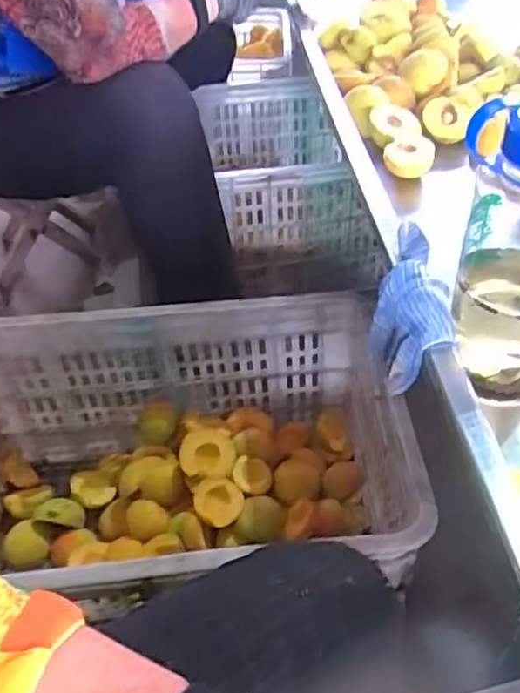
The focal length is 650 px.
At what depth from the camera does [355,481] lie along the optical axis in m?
0.82

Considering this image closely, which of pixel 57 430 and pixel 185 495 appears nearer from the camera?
pixel 185 495

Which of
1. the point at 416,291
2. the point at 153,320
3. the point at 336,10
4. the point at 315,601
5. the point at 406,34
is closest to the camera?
the point at 315,601

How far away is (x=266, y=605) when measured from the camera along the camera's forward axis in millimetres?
393

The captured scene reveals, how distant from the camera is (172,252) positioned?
3.736 feet

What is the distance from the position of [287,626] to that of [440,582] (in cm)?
48.5

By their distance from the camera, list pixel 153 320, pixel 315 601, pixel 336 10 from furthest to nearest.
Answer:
pixel 336 10
pixel 153 320
pixel 315 601

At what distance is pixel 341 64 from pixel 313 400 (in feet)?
1.56

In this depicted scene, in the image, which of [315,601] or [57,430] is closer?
[315,601]

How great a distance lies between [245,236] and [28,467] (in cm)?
50.4

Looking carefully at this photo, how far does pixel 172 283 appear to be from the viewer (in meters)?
1.19

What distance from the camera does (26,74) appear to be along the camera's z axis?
0.90 m

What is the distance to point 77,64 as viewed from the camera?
829 mm

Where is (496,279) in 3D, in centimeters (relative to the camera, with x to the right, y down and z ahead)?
(18.4, -5.3, 49.6)

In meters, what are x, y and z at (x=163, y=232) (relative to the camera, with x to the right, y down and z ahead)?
(-0.160, -0.190, 1.113)

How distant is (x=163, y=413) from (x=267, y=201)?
1.372 ft

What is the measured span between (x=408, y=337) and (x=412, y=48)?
1.888 ft

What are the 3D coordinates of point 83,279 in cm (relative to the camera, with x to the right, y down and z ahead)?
(-33.6, -12.8, 127.8)

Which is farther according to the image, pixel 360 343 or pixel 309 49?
pixel 309 49

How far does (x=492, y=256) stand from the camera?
0.49 metres

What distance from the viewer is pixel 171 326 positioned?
0.81m

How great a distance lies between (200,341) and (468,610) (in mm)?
467

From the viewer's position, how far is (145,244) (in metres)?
1.13
